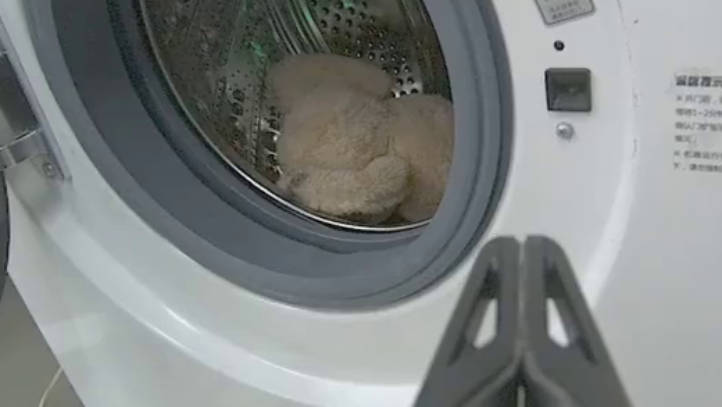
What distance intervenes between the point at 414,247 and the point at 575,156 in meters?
0.13

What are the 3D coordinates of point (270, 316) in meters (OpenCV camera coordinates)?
(-0.067, 0.085, 0.539)

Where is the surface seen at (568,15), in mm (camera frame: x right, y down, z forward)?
(95, -88, 306)

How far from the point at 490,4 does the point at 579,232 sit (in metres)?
0.13

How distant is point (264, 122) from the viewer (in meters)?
0.68

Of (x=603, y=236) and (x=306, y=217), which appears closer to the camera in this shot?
(x=603, y=236)

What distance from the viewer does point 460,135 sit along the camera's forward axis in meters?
0.36

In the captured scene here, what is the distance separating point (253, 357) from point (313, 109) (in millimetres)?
240

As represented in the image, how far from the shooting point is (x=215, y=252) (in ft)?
1.76

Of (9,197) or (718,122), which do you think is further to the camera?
(9,197)

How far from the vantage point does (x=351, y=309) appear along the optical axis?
488mm

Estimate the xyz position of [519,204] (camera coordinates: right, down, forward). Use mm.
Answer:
(87, 0, 372)

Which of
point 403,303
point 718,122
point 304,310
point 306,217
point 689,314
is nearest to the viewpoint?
point 718,122

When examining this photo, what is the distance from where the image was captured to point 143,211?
552 millimetres

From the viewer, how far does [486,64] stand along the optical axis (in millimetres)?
339

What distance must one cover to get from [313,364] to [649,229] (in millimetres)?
306

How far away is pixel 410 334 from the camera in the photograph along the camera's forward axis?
0.47 m

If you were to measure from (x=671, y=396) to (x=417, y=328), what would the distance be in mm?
174

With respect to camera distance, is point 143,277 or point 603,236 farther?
point 143,277

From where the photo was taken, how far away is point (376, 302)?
47.0 cm

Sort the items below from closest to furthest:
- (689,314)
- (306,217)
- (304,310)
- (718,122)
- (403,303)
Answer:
(718,122), (689,314), (403,303), (304,310), (306,217)

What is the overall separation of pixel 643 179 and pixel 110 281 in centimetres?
44.9

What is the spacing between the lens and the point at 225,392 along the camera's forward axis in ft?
1.92
